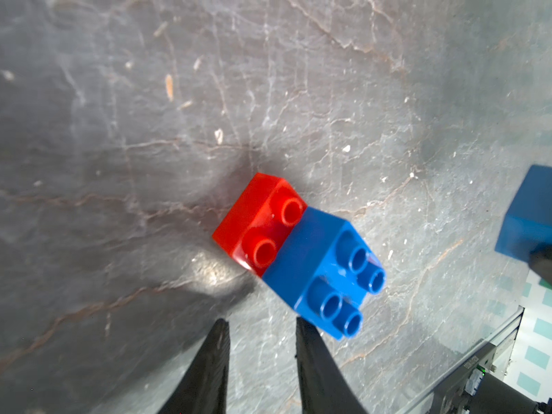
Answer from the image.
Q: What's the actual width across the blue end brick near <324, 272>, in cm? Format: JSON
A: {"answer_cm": 4.0}
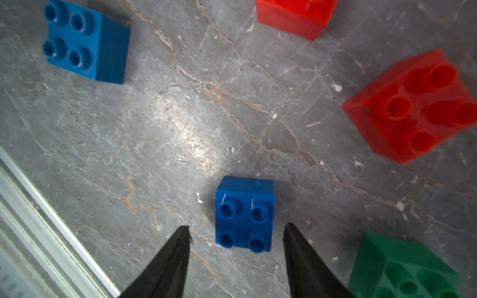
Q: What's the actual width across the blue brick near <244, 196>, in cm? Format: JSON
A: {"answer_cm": 3.0}
